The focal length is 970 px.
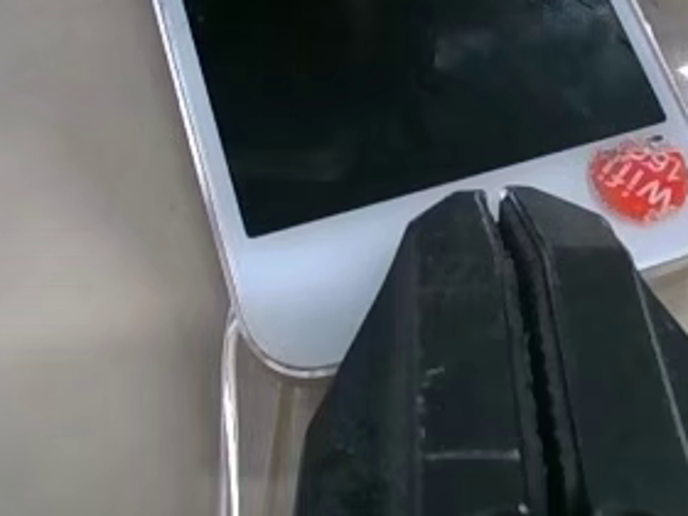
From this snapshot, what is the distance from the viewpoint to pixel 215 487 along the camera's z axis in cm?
10.8

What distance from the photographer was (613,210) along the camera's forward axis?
0.362ft

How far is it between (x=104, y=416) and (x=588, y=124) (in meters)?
0.07

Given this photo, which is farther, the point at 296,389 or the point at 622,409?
the point at 296,389

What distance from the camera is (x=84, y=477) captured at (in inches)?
4.37

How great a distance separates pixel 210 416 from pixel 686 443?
6.3cm

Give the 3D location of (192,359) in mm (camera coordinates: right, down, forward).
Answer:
(-17, 12, 115)

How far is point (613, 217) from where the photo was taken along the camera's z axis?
110 mm

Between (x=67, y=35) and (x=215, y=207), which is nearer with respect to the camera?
(x=215, y=207)

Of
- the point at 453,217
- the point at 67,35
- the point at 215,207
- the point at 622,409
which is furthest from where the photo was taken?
the point at 67,35

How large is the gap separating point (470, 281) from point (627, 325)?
12 mm

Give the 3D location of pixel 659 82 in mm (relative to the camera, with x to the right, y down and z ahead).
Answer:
(39, -22, 118)

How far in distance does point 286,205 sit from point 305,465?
0.05 meters

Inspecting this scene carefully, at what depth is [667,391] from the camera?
2.51 inches

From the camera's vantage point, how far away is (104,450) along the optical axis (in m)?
0.11

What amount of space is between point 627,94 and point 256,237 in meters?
0.05

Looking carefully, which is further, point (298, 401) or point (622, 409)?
point (298, 401)

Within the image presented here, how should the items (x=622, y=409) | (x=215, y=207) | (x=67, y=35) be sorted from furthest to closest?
(x=67, y=35) → (x=215, y=207) → (x=622, y=409)

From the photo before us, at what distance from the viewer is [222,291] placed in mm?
118

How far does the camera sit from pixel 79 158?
5.11 inches

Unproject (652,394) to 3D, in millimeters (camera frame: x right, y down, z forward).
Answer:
(20, 9, 63)

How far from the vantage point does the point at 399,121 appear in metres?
0.11

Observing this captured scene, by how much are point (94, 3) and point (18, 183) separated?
0.03 metres
